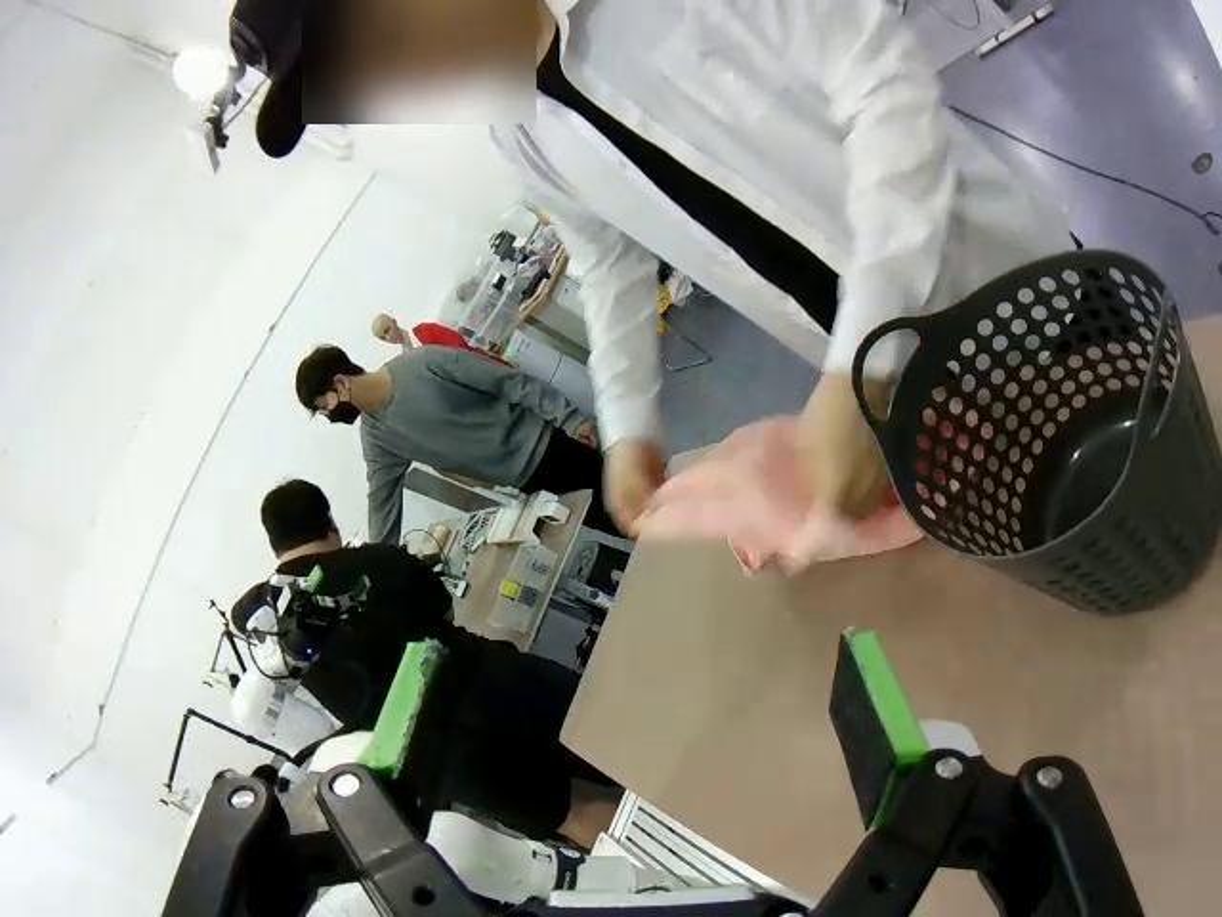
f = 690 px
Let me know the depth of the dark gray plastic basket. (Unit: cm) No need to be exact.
53 centimetres

